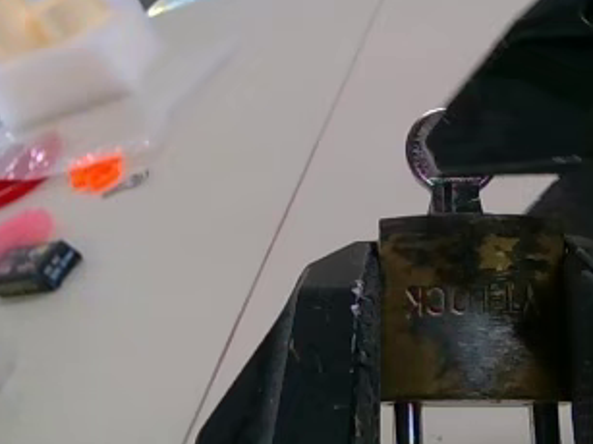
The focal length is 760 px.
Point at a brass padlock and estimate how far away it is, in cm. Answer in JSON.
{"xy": [470, 278], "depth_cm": 9.3}
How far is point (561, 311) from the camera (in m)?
0.092
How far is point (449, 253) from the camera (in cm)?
9.4
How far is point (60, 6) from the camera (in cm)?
58.2
